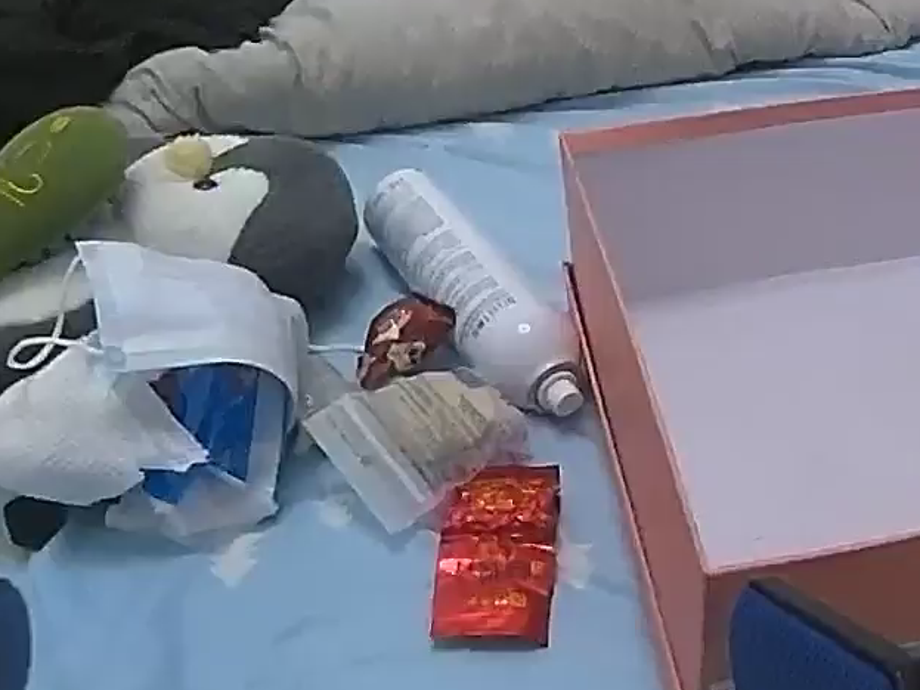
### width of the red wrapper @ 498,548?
It measures about 5.5 cm.

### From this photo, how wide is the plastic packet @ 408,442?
It measures about 8.8 cm.

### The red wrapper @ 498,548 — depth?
The depth is 50.6 cm.

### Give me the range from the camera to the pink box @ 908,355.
It's about 57.5 cm away.

